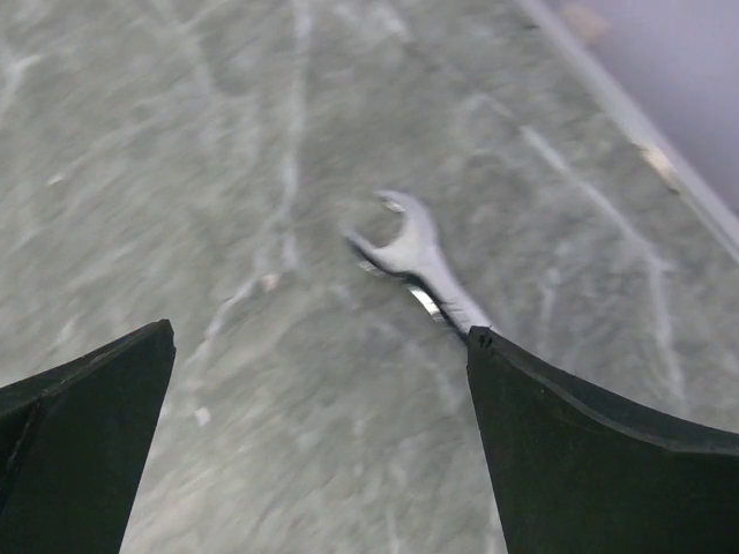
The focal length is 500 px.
The camera is separated from the spot at <455, 331> by 9.8in.
The camera is separated from the spot at <656, 479> by 2.5in.
The camera is separated from the spot at <225, 506> by 9.1in.
The camera is separated from the spot at <16, 230> by 10.1in.
The camera is separated from the spot at <87, 82> by 10.8in.
The camera is separated from the spot at <303, 300> by 9.9in.
The straight-line distance between the spot at <225, 506> and the spot at <16, 230> is 7.2in.
The camera sees the spot at <331, 112> at a depth of 10.7in.
